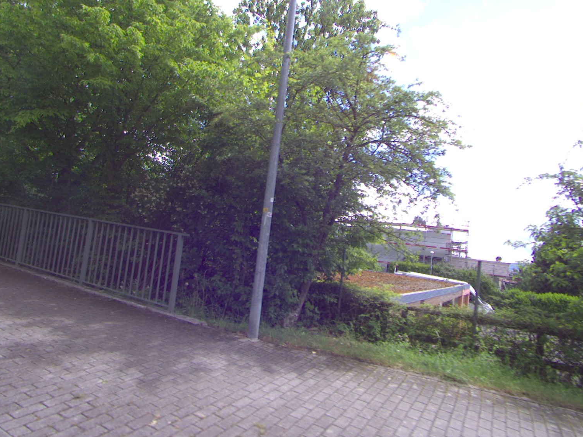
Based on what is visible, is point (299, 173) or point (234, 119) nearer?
point (234, 119)

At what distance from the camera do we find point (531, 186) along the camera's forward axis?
6137 millimetres

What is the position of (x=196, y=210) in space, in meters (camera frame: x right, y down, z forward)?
(-1.65, -0.12, 6.61)

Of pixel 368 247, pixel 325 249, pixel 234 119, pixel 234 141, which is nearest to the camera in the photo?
pixel 234 119

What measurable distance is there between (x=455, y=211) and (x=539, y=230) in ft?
5.61

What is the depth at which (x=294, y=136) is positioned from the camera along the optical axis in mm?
6256

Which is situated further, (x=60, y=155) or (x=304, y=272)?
(x=60, y=155)

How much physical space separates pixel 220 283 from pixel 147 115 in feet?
12.9

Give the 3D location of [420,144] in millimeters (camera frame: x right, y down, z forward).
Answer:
(1822, -998, 5482)

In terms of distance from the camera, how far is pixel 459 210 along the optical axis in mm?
5351

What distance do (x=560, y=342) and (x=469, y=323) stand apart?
4.01 ft

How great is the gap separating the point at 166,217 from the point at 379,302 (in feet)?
14.1

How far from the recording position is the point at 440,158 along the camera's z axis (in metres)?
5.48

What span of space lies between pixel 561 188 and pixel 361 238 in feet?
9.83

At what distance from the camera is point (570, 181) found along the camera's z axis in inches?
226

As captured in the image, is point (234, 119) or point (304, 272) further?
point (304, 272)

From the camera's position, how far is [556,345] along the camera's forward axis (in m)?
5.31

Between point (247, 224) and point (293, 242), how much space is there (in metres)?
0.79

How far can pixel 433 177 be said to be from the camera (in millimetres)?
5931

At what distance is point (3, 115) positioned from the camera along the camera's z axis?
6.40m

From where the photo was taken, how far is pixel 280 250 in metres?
6.02

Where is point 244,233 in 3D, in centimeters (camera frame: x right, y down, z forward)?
(-77, 24, 619)

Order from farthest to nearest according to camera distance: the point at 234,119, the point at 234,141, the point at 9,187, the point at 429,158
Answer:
the point at 9,187 → the point at 234,141 → the point at 429,158 → the point at 234,119
